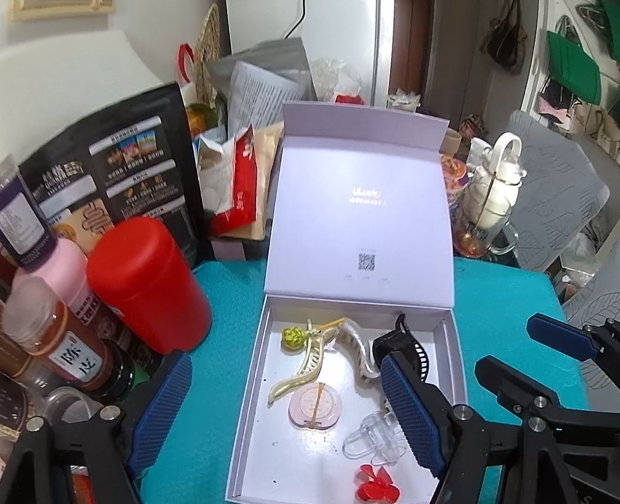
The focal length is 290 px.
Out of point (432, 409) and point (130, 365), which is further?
point (130, 365)

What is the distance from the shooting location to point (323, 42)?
71.2cm

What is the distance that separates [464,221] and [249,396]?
0.40 metres

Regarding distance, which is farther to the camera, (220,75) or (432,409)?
(220,75)

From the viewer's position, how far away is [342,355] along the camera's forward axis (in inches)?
12.55

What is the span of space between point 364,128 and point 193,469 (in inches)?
17.97

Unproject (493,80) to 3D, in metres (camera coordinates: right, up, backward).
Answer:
(1.484, 1.385, -1.649)

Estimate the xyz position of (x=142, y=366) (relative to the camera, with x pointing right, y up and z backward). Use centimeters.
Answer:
(-21.1, -14.4, -30.0)

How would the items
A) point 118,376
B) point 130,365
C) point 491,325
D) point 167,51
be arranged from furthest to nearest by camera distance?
point 167,51 > point 491,325 > point 130,365 > point 118,376

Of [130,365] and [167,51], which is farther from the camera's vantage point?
[167,51]

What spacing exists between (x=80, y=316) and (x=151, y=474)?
189 millimetres

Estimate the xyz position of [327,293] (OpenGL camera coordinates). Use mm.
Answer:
(19, -44, -309)

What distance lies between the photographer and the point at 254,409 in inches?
10.34

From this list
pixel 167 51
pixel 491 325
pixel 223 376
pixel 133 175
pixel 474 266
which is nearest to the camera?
pixel 133 175

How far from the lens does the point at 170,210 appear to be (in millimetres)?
312

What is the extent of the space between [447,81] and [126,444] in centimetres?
359.4

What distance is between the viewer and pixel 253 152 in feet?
1.18

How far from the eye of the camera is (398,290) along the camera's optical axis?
30.8cm

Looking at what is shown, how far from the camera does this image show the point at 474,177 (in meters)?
0.43

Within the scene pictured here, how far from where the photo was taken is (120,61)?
1.109 feet

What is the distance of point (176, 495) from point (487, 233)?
54.8cm

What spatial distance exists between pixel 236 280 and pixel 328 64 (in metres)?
0.50

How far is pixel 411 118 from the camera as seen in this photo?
1.089 feet
